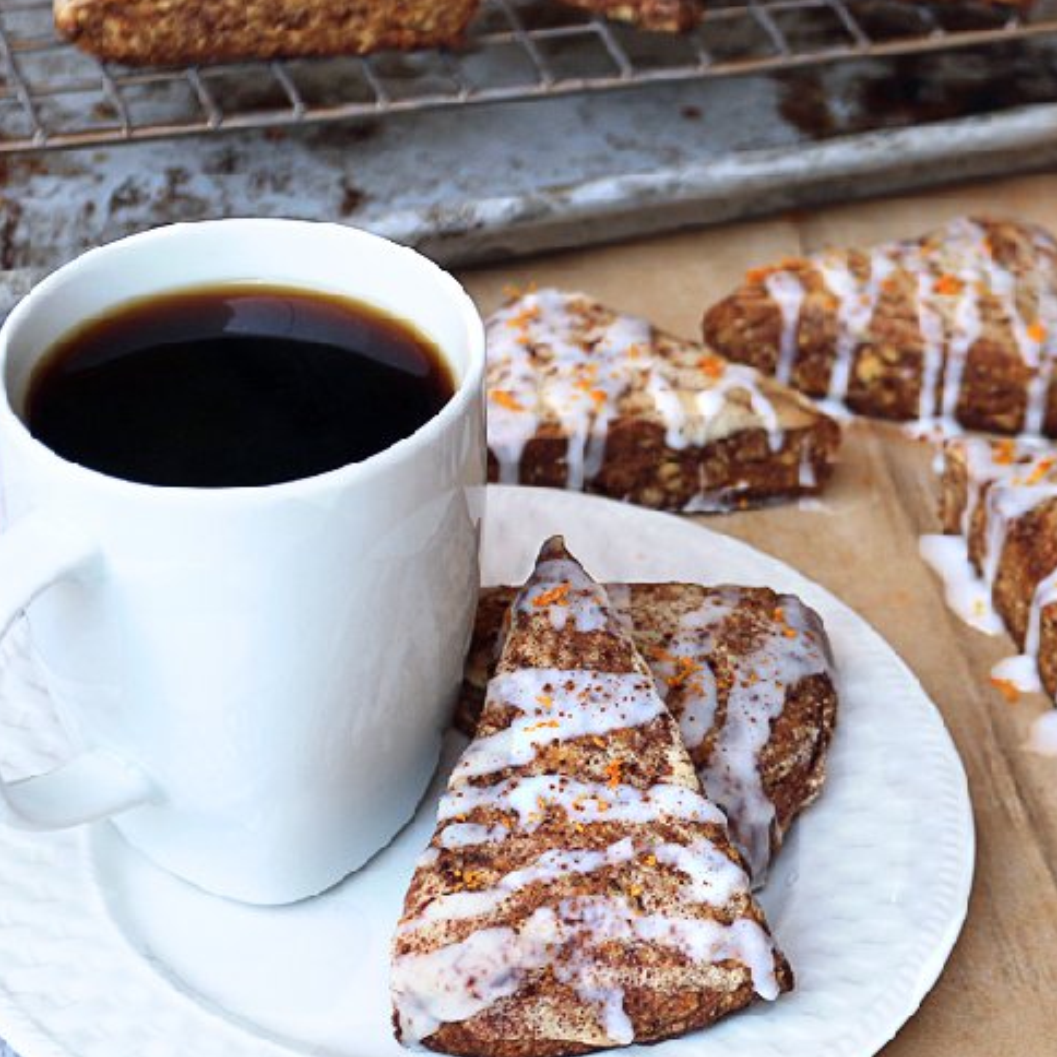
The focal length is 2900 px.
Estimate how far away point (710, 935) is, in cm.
52.3
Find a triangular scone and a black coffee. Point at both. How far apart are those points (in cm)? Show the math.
Triangular scone: at (575, 859), depth ≈ 52.9 cm
Black coffee: at (236, 385), depth ≈ 53.4 cm
Offset across the image ≈ 10.7 cm
Depth offset = 53.4 - 52.9 = 0.5 cm
Total distance = √(offset across the image² + depth offset²) = √(10.7² + 0.5²) = 10.7 cm
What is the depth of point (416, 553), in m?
0.523
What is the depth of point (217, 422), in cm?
52.4
